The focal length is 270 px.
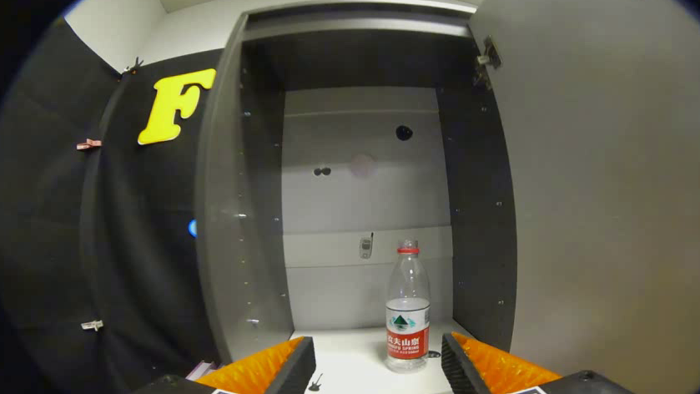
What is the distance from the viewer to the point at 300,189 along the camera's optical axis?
0.555 metres

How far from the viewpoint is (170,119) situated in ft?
2.401

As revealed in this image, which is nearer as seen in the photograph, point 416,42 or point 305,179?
point 416,42

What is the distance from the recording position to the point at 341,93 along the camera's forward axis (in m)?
0.588

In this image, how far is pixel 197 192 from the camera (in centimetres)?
25.2

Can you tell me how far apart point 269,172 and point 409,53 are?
1.159 feet

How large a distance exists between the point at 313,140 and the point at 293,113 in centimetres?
9.4

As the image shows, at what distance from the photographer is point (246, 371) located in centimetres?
9.5

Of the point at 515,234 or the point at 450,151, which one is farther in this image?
the point at 450,151

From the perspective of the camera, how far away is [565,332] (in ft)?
0.521

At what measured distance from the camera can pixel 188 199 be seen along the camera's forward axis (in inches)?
27.33

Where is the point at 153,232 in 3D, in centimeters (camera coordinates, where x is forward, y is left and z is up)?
(66.0, 61.5, -11.2)

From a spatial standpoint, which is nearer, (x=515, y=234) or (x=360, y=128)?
(x=515, y=234)

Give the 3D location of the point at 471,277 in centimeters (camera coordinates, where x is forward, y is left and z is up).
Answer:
(41.8, -21.5, -16.2)

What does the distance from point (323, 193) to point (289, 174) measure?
0.288ft

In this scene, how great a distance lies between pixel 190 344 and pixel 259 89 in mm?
833

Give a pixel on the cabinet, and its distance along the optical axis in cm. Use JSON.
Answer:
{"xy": [237, 192], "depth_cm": 33.7}

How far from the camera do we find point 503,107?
277 mm

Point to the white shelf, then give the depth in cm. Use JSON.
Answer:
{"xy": [360, 384], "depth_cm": 28.9}
